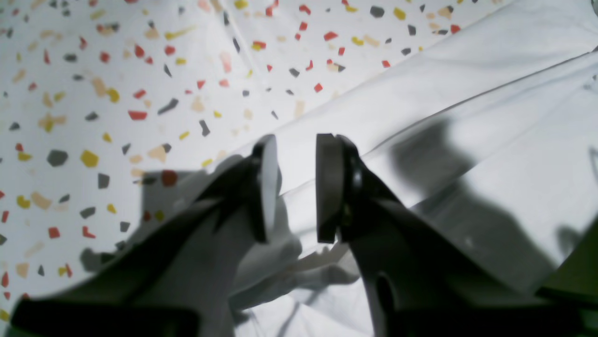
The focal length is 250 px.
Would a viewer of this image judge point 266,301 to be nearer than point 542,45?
Yes

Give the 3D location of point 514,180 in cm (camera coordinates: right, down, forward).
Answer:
(19.2, 0.8, 22.9)

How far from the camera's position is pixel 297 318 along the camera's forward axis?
0.631 ft

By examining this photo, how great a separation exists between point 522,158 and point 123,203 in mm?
347

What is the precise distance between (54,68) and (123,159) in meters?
0.099

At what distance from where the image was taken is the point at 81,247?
18.6cm

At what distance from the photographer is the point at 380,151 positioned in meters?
0.223

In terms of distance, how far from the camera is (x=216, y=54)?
0.223 m

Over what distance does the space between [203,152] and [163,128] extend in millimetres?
39

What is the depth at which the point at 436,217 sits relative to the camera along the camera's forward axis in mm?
216

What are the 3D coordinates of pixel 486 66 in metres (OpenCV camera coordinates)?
(0.179, -0.103, 0.247)

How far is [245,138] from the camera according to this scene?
213 mm

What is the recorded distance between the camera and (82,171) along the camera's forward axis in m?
0.195

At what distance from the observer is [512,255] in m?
0.216

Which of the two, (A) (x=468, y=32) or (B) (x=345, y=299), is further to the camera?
(A) (x=468, y=32)

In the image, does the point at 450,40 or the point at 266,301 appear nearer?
the point at 266,301

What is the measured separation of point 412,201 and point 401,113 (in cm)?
8.0

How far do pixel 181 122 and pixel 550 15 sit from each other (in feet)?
1.276

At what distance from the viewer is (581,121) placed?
246 millimetres

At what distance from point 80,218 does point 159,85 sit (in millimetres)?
120

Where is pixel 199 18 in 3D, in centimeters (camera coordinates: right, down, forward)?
(-9.4, -13.8, 22.8)
